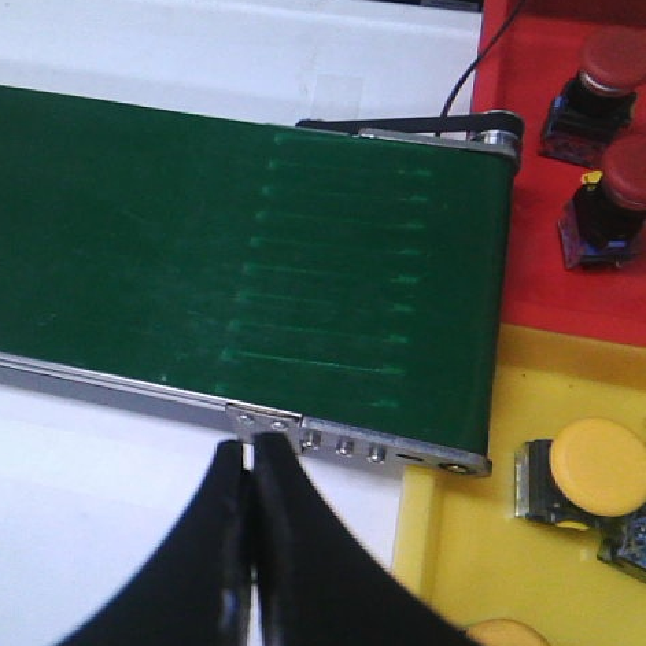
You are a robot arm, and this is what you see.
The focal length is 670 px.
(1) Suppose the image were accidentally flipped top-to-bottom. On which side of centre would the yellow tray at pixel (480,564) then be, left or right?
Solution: Right.
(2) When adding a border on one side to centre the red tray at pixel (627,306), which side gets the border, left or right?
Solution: Right.
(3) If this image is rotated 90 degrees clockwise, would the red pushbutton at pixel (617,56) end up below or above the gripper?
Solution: Below.
